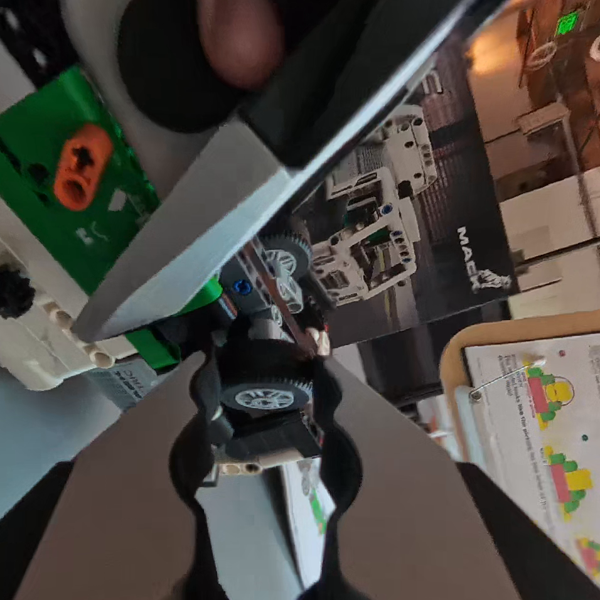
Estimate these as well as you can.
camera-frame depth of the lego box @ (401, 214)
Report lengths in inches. 18.8 inches
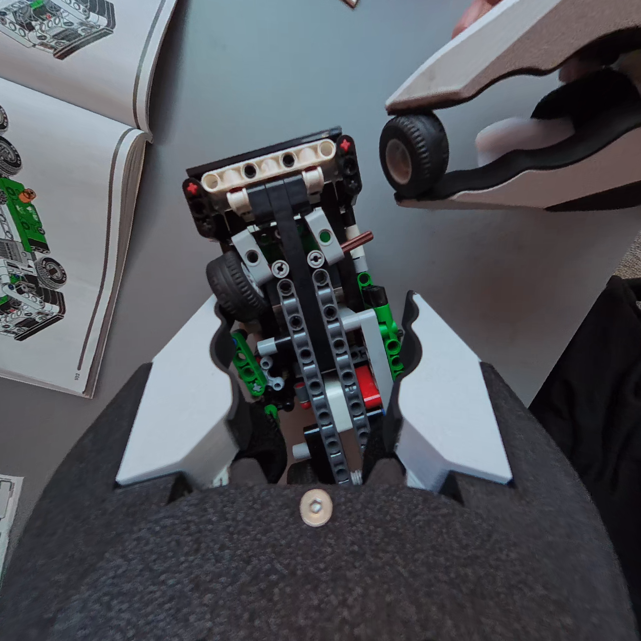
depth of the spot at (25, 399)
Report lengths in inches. 7.9 inches
